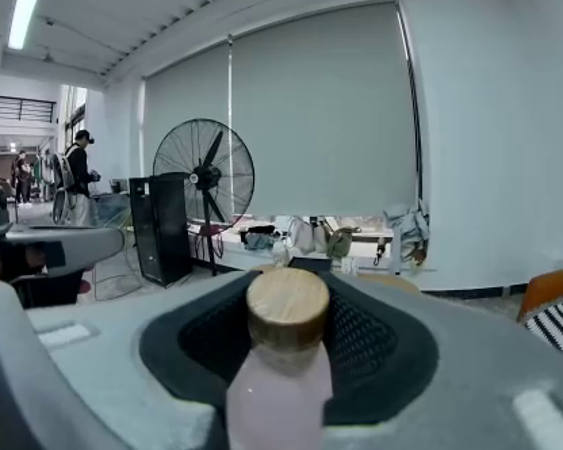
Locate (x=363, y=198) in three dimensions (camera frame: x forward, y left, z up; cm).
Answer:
(163.6, -68.7, 20.2)

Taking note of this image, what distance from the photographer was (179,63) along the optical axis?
1938mm

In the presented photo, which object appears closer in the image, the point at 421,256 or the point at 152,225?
the point at 421,256

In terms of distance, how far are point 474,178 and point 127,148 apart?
156.62 inches

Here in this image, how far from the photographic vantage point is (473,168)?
3.412 feet

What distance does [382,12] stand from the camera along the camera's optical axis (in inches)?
39.77

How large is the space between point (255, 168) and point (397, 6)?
203.1 centimetres

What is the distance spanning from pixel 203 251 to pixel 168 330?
7.626 feet

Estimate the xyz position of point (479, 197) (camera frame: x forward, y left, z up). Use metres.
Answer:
(1.077, -1.377, 0.107)

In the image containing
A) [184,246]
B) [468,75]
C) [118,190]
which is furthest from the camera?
[118,190]

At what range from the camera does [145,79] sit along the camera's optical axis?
226.5 cm

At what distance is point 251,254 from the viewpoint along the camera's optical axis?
1.973m

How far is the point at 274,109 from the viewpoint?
5.480 feet

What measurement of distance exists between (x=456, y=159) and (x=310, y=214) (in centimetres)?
125.1

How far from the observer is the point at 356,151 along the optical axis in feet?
5.019

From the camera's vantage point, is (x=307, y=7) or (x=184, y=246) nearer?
(x=307, y=7)

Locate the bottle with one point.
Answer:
[280,384]

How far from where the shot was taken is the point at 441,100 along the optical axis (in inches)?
38.49
